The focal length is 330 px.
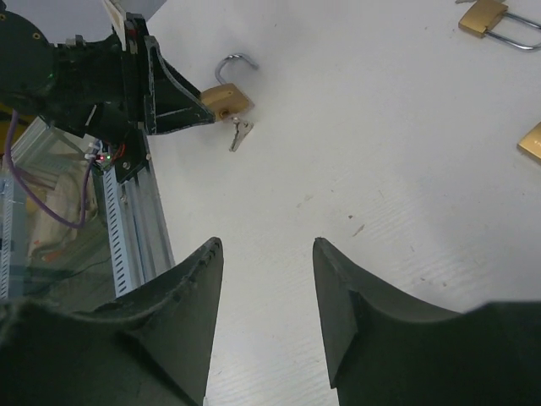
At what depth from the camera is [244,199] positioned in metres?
0.402

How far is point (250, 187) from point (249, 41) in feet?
0.754

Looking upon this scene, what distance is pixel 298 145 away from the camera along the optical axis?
0.381m

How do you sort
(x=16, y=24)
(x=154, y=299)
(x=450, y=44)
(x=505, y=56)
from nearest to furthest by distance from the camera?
(x=154, y=299)
(x=16, y=24)
(x=505, y=56)
(x=450, y=44)

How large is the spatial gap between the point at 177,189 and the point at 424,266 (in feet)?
1.107

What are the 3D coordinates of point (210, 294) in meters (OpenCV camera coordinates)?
(-0.021, 0.032, 0.116)

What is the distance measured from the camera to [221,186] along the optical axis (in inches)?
16.85

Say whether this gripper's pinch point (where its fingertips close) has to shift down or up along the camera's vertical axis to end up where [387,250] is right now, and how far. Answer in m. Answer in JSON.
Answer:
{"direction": "down", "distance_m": 0.023}

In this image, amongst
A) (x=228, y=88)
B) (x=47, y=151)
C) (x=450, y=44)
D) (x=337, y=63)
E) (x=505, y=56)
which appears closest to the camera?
(x=505, y=56)

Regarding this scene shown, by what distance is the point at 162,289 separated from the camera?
8.6cm

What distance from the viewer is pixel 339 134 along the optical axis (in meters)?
0.356

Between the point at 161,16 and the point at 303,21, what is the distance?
14.25 inches

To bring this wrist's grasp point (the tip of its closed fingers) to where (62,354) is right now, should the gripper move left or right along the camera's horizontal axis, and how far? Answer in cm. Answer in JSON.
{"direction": "left", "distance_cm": 2.4}

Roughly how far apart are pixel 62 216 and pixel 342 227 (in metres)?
0.941

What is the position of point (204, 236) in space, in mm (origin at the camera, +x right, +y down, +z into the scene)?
(-86, 40, 420)

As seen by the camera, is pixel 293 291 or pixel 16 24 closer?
pixel 16 24

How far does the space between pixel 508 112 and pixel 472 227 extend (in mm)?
103

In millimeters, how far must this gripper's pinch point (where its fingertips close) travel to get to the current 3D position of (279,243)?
211

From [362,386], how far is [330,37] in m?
0.411

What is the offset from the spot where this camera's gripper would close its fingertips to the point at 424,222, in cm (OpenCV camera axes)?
(13.5, -0.3, 13.7)

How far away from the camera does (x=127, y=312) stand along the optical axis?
2.56 inches

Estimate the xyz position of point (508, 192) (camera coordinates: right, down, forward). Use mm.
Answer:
(188, -10, 259)

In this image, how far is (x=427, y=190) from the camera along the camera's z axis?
11.51 inches

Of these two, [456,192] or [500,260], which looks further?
[456,192]

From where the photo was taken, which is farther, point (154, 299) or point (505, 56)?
point (505, 56)

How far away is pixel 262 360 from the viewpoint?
1.089 feet

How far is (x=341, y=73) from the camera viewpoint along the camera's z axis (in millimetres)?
377
